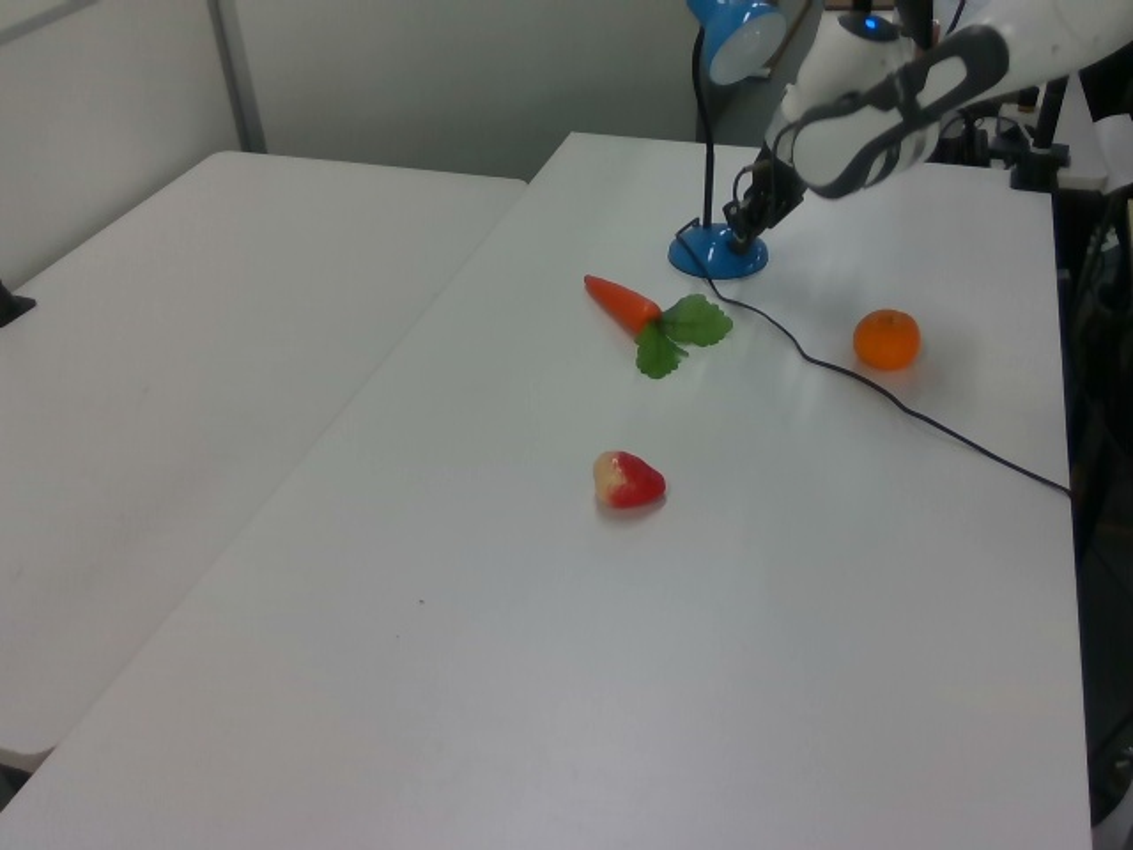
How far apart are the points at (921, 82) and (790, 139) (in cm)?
23.6
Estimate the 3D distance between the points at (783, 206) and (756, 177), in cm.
6.6
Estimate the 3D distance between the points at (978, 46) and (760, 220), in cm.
41.4
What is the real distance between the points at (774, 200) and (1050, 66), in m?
0.421
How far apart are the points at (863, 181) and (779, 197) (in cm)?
20.0
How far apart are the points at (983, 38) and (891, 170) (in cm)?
19.1
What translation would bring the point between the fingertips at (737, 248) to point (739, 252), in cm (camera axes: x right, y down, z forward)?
0.1, 0.7, -1.2
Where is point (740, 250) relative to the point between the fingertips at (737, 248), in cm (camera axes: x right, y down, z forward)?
0.2, 0.5, -1.6
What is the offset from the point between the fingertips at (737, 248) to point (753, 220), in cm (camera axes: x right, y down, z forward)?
1.0, -2.6, -6.4
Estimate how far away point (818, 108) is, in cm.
112.2
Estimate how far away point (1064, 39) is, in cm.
95.5
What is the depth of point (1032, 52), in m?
0.970
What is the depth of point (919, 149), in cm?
115.8
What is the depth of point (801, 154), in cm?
113.3
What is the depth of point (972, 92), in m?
0.999
